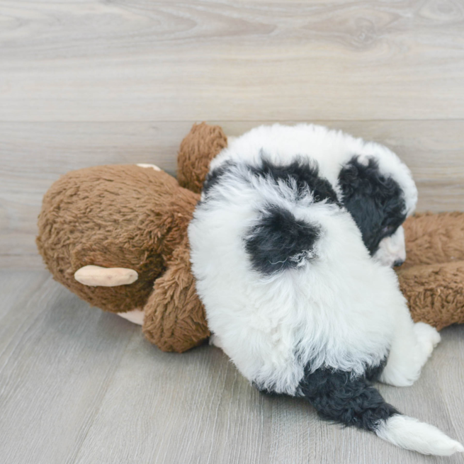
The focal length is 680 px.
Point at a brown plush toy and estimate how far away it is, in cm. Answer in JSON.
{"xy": [155, 272], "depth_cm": 58.2}
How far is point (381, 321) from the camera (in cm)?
52.4
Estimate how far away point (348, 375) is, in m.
0.508
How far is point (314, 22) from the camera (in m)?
0.607
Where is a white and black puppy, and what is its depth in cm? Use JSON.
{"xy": [313, 275], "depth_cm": 50.2}
